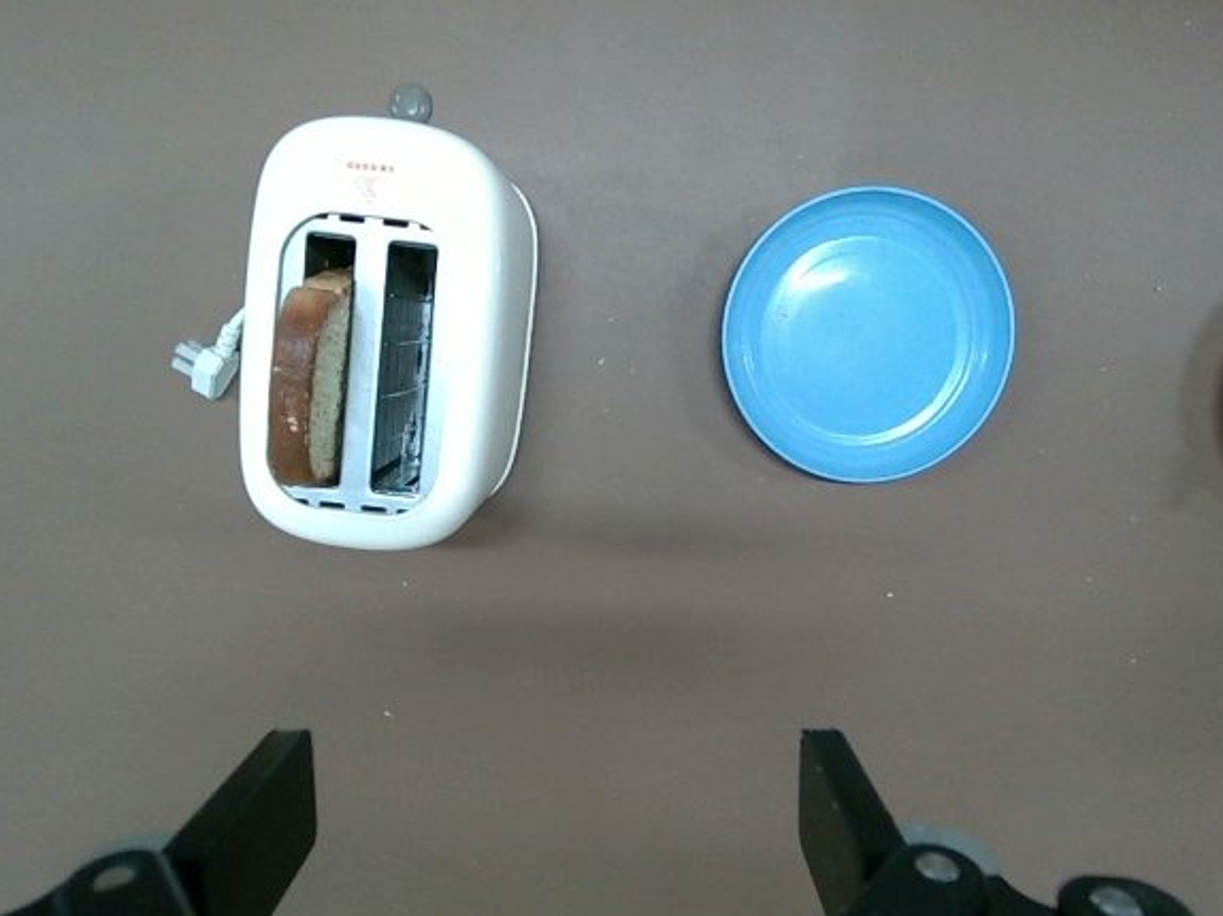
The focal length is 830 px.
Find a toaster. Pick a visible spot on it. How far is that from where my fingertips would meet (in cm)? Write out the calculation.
Where the fingertips would meet: pixel (560, 746), depth ≈ 16.4 cm
Toaster: pixel (388, 201), depth ≈ 40.2 cm
Forward = object depth - fingertip depth = 40.2 - 16.4 = 23.8 cm
Right of the fingertips ≈ -9.9 cm
Down from the fingertips ≈ -17.6 cm
Distance = √(forward² + right² + down²) = √(23.8² + (-9.9)² + (-17.6)²) = 31.2 cm
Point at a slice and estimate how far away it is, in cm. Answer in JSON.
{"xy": [310, 335], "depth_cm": 37.2}
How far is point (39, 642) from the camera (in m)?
0.599
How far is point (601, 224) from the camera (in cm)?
56.5
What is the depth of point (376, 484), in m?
0.435
